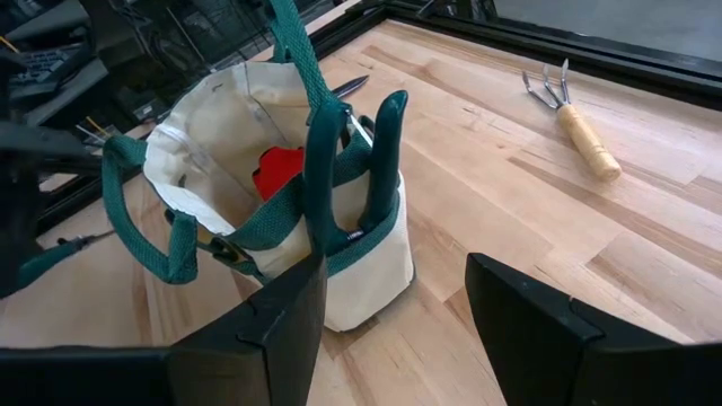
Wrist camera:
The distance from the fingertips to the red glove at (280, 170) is 0.222 m.
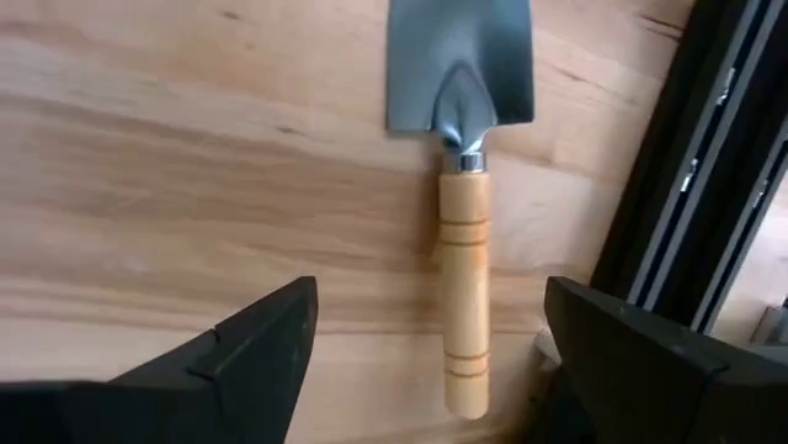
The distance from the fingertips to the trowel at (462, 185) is 0.038 m.
